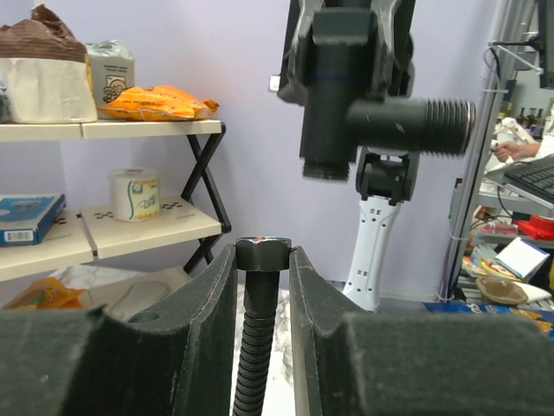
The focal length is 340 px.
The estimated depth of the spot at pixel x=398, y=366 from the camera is 3.1 cm.
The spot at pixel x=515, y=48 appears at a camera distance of 61.9 cm.
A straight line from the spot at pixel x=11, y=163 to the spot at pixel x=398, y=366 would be 100.4 cm long.
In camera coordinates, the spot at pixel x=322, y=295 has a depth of 9.2 cm.
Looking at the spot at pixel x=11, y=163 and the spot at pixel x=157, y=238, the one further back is the spot at pixel x=11, y=163.
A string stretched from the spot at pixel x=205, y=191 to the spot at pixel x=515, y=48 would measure 73.4 cm.
